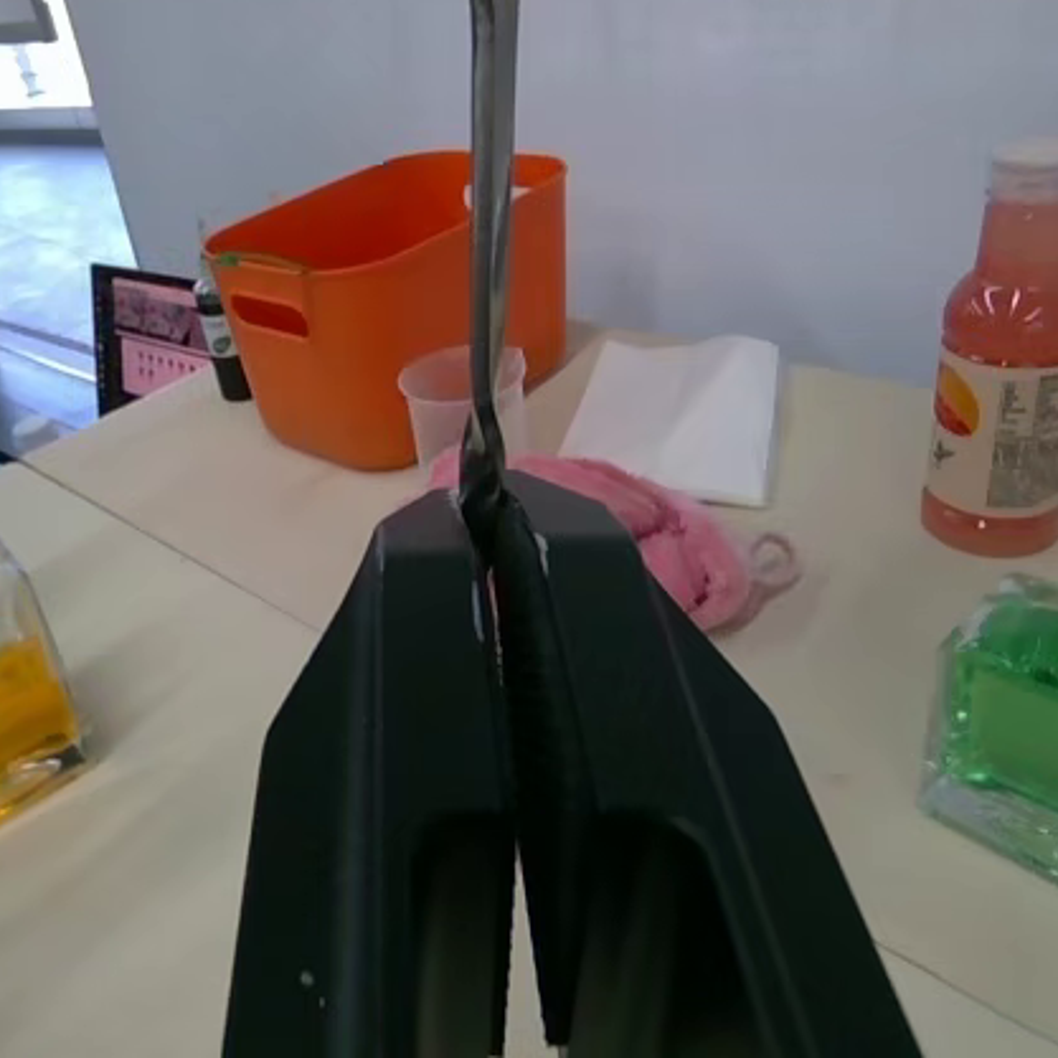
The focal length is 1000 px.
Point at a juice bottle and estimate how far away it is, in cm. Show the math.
Position in the image: (1023, 315)
Endpoints: (992, 553), (1042, 140)
Apparent size = √((1042 - 992)² + (553 - 140)²) = 416 px
True size ≈ 19.3 cm
Distance from the camera = focal length × true size / apparent size = 1000 × 19.3 / 416 = 46.4 cm
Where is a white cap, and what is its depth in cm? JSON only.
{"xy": [1038, 168], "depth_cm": 41.1}
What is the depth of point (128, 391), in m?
1.179
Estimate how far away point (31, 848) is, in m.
0.420
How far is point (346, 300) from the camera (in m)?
0.586
